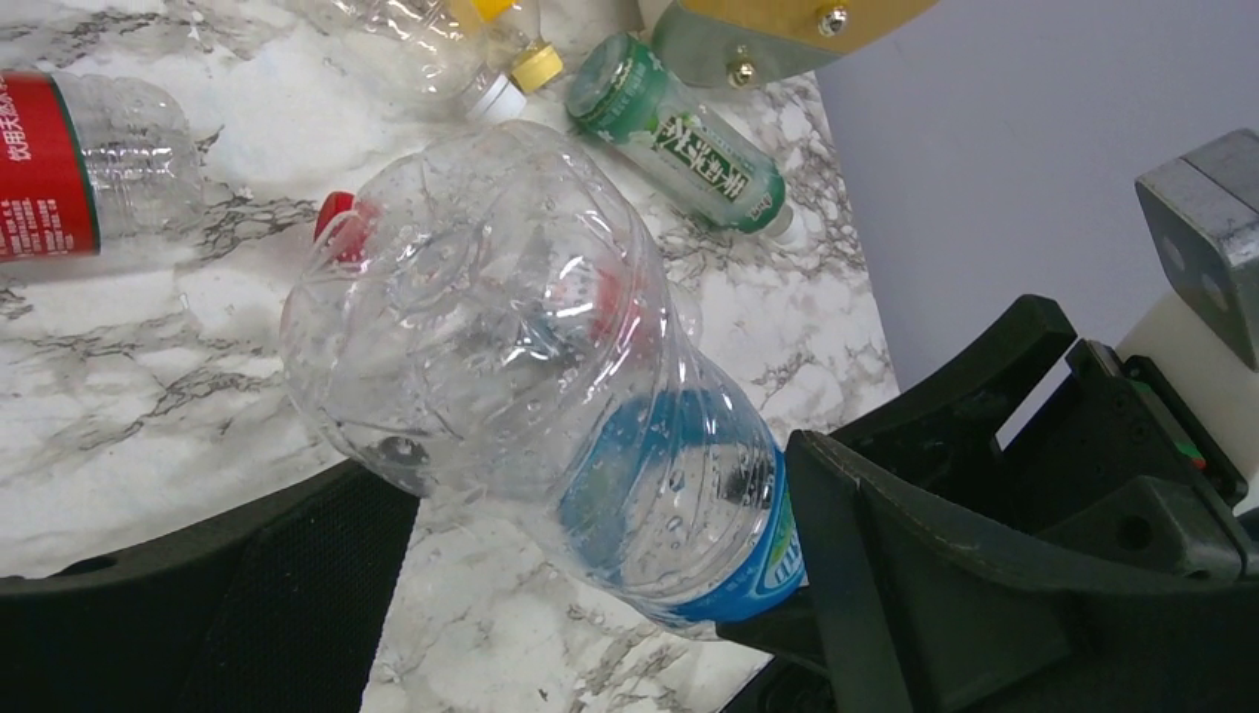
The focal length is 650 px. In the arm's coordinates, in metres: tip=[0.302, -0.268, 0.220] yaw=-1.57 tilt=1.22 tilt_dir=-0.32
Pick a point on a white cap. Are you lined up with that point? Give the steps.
White cap: at (501, 104)
Spot straight below the gripper: (603, 444)
Error right in the image ≈ 0.059 m, ignoring height (the point only appears left of the landing spot because of the viewpoint)
Error up in the image ≈ 0.203 m
Image right, in the arm's axes = (cos(yaw), sin(yaw)) = (cos(-1.57), sin(-1.57)) = (0.001, -1.000)
Image up, in the arm's axes = (-sin(yaw), cos(yaw)) = (1.000, 0.001)
Move = error right * image right + error up * image up = 0.059 * (0.001, -1.000) + 0.203 * (1.000, 0.001) = (0.203, -0.059) m
Target = tip + move = (0.302, -0.268) + (0.203, -0.059) = (0.505, -0.327) m
Length of the move = sqrt(0.203^2 + (-0.059)^2) = 0.211 m
Lined up (within 0.02 m)? 0.211 >= 0.02, so no
